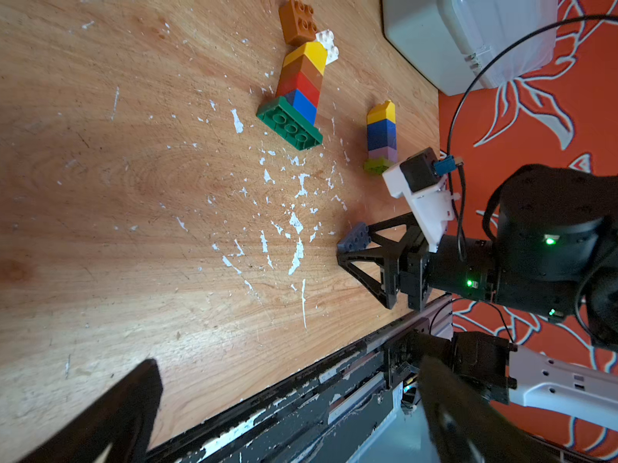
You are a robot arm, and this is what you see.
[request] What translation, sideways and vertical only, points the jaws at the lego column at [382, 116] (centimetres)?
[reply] Right by 14.1cm, up by 4.7cm
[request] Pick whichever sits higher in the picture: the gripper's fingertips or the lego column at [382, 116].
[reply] The lego column at [382, 116]
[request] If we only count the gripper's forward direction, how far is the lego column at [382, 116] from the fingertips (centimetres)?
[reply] 34.8cm
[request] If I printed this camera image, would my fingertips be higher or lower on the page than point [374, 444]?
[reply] Higher
